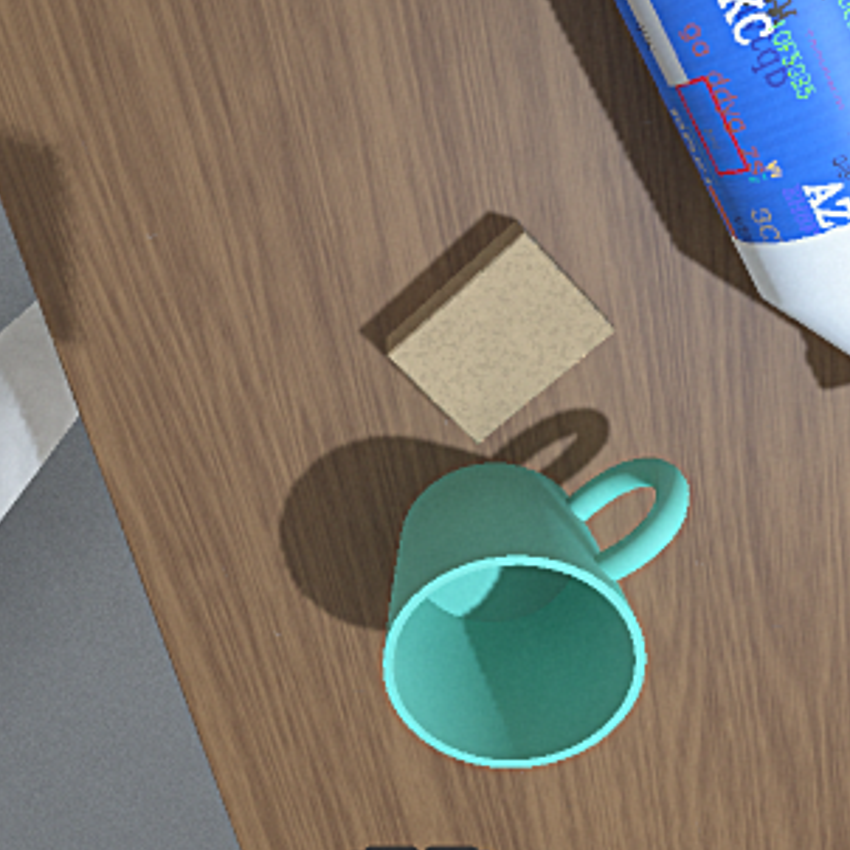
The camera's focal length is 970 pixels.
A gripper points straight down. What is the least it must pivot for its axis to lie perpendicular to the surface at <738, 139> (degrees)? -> 51
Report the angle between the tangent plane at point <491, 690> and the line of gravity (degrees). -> 5
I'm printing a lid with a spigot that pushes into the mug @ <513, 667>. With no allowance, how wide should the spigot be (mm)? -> 76
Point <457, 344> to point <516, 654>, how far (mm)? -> 125
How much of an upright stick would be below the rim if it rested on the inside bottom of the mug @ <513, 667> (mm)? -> 69
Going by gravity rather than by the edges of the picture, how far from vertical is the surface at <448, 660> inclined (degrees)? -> 5
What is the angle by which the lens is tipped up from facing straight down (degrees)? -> 25
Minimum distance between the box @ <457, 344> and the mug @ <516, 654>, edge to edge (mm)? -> 16
